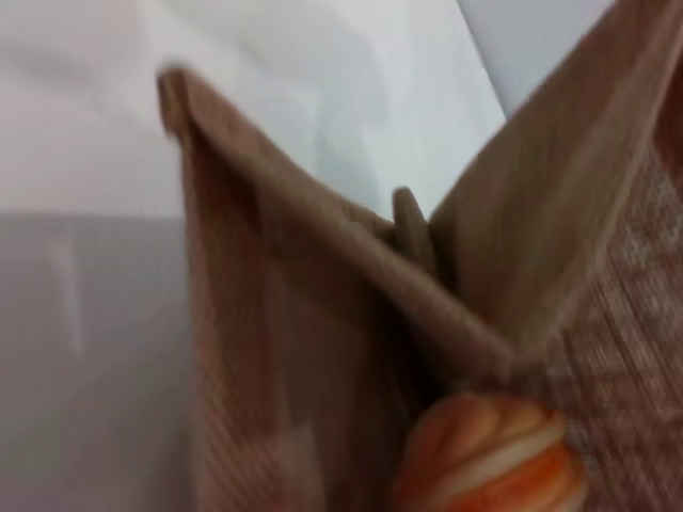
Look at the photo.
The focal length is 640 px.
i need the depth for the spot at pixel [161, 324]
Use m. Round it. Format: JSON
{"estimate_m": 0.18}
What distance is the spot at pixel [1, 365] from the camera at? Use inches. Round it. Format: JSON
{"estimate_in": 6}
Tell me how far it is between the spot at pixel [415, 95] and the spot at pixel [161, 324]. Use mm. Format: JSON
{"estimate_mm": 265}
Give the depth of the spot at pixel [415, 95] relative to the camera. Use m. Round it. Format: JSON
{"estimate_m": 0.40}
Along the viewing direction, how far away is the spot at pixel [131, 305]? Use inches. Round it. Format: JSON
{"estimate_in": 7}
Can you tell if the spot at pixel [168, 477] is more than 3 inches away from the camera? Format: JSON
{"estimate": true}
